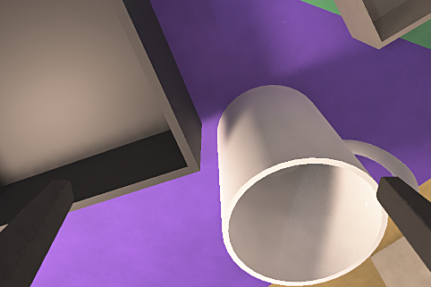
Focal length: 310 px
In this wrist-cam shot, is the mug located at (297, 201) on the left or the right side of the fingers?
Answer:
Right.
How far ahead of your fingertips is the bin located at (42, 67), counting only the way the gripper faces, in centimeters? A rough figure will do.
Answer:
Approximately 13 centimeters.
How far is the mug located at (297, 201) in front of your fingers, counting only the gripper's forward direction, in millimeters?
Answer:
Approximately 91 millimeters.
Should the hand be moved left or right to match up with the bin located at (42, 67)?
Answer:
Left.
